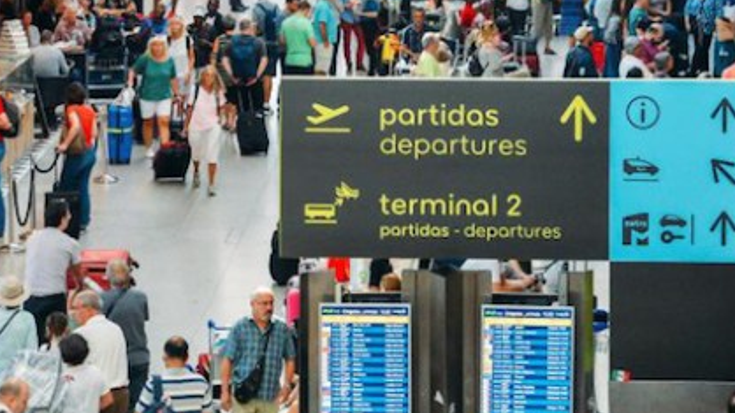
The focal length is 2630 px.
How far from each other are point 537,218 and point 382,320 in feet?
2.97

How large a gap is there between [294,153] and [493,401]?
60.5 inches

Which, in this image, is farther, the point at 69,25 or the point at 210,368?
the point at 69,25

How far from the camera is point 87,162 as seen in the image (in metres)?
22.1

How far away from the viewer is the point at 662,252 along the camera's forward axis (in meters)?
12.7

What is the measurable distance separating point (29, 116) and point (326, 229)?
48.5ft

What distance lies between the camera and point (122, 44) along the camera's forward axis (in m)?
31.2

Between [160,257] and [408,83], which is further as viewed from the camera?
[160,257]

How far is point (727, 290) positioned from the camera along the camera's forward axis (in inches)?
501

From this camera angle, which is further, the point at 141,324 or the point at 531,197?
the point at 141,324

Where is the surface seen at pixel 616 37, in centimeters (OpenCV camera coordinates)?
(295, -200, 3160)

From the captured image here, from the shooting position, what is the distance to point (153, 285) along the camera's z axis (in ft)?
68.6

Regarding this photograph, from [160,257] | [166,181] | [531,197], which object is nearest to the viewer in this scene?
[531,197]

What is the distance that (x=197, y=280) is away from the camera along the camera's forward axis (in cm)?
2115

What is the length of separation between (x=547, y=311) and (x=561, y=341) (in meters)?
0.16

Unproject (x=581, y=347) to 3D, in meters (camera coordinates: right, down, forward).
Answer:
(1.04, 0.69, 12.86)

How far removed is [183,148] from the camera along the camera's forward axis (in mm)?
25826

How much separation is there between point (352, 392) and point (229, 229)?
10890 millimetres

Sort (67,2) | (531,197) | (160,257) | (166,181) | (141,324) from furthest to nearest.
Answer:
(67,2) → (166,181) → (160,257) → (141,324) → (531,197)

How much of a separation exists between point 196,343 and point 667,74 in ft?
30.9

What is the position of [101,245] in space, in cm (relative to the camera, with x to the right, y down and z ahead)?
(-232, 33, 2279)

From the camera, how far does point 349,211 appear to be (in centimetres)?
1265

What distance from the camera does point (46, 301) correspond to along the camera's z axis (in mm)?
17168
